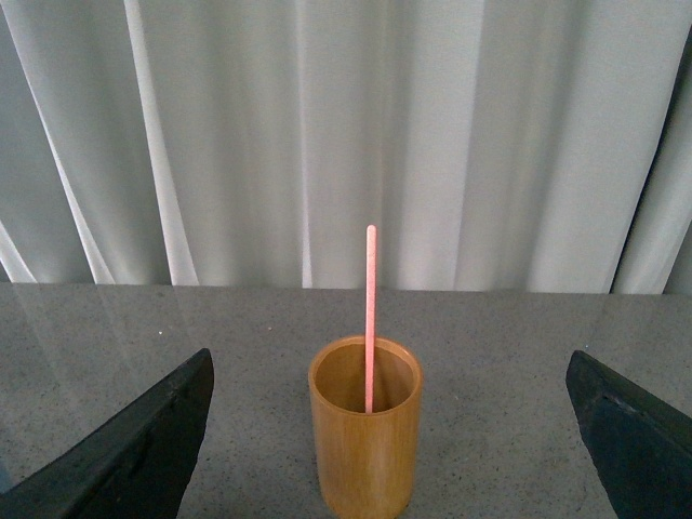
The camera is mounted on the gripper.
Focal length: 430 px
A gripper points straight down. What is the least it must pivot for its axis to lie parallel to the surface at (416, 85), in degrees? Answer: 2 deg
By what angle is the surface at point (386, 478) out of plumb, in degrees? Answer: 1 deg
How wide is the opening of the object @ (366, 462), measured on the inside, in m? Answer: 0.075 m
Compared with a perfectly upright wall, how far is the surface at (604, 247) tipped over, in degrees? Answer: 2 deg
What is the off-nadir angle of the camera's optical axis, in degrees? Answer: 61 deg
